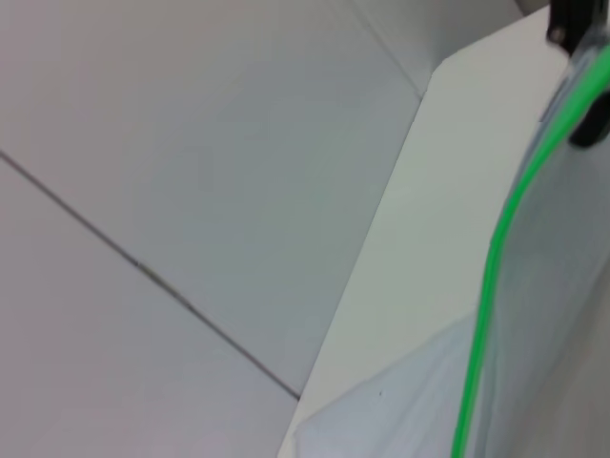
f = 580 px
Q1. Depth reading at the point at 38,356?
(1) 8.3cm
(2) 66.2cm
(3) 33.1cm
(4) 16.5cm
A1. 3

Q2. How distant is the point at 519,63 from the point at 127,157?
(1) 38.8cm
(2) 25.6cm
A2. 1

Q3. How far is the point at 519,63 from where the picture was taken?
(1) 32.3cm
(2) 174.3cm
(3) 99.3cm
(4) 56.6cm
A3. 4

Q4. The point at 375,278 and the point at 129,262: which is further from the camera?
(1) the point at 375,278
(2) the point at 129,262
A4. 1

